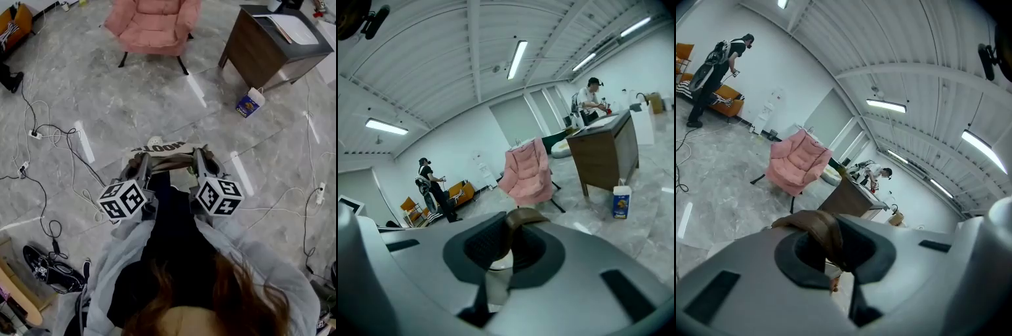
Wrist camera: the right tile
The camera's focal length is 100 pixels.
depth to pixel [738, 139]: 46 inches
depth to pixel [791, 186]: 37 inches
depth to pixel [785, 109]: 89 inches
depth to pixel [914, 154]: 152 inches
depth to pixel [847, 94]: 124 inches
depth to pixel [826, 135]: 146 inches
